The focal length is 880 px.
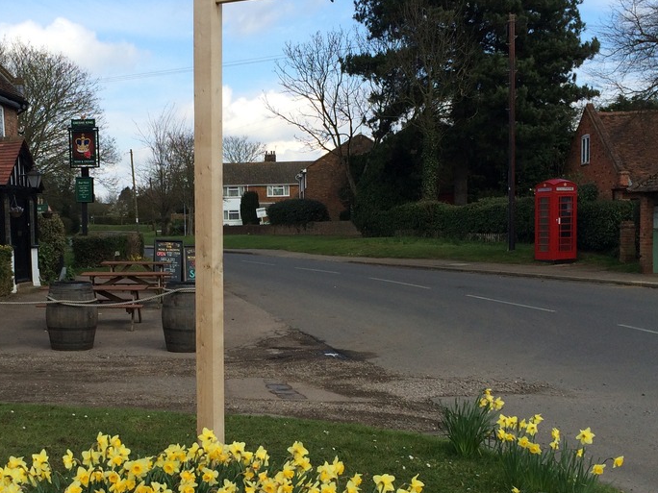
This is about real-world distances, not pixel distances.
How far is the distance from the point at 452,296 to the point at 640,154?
78.4 feet

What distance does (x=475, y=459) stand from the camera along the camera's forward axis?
6331 mm

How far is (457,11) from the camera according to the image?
4506 cm

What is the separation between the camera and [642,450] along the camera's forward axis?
25.4 ft

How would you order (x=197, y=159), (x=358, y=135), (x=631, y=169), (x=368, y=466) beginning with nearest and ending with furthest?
(x=197, y=159) < (x=368, y=466) < (x=631, y=169) < (x=358, y=135)

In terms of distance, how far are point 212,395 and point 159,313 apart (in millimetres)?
14481

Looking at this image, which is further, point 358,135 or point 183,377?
point 358,135

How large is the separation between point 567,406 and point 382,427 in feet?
8.27

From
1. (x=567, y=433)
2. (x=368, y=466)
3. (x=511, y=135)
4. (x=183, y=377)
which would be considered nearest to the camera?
(x=368, y=466)

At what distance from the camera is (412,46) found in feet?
151

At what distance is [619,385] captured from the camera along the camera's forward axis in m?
10.7

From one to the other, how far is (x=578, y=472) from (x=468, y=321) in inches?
468

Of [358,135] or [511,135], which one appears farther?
[358,135]

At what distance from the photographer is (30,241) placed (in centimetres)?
2595

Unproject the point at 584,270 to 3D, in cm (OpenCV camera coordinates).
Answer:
(807, 82, 2913)

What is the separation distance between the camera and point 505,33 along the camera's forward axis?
4504 cm

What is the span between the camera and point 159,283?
16.8 m

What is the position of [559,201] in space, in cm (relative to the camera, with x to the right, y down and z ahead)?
(802, -153, 3226)

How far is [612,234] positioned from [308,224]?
35172mm

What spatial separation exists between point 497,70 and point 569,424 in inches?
1445

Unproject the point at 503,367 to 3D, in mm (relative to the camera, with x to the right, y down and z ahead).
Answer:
(2344, 1649, 12137)

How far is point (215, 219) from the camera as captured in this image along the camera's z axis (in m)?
4.82
